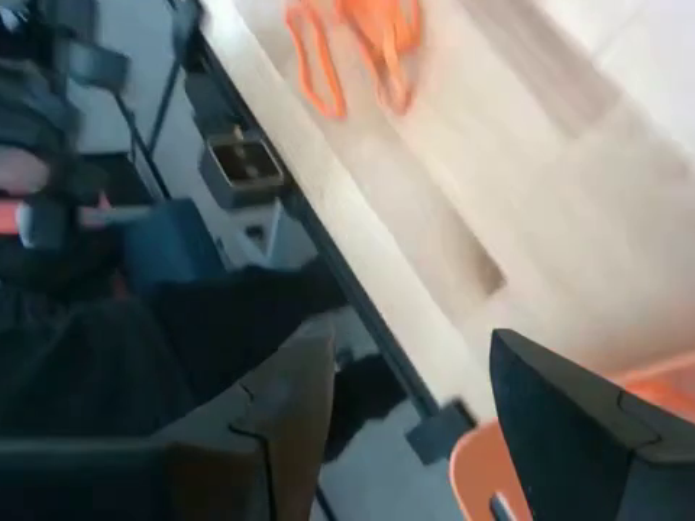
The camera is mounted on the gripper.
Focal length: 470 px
[request] Let me know the depth of the spot at pixel (22, 314). Use centimetres. No need to be exact. Say it as you would aloud.
[reply] One hundred nineteen centimetres
[request] Let me know the depth of the spot at pixel (181, 126). Use centimetres. No need to be exact. Say it as you would aloud.
[reply] Two hundred eleven centimetres
[request] Let me know the depth of the spot at pixel (149, 146). Use centimetres. No need to be exact. Say it as you would aloud.
[reply] Two hundred thirty-nine centimetres
[request] Let me know the depth of the spot at pixel (416, 264). Use centimetres. No need to be exact. Say it as you would aloud.
[reply] Twenty-eight centimetres
[request] Let me know the depth of the spot at pixel (679, 355). Use centimetres. No need to be exact. Say it as you would aloud.
[reply] Nineteen centimetres
[request] Let me know the depth of the spot at pixel (327, 167). Use centimetres. No need to be exact. Say it as you would aloud.
[reply] Thirty-two centimetres
